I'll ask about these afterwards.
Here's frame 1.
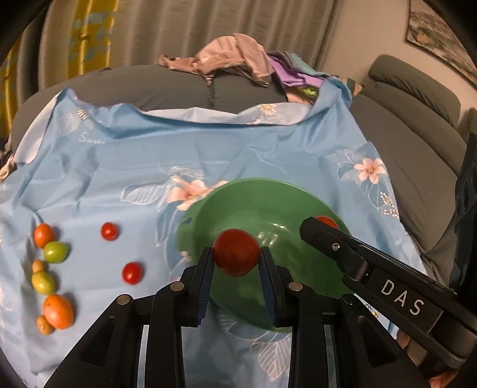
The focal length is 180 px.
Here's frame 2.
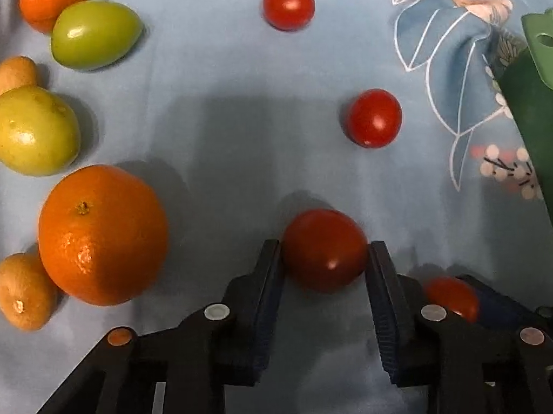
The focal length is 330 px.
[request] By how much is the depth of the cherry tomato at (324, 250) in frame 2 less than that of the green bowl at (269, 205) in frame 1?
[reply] 17.2 cm
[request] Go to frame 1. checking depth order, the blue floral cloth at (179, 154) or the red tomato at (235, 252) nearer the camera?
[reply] the red tomato
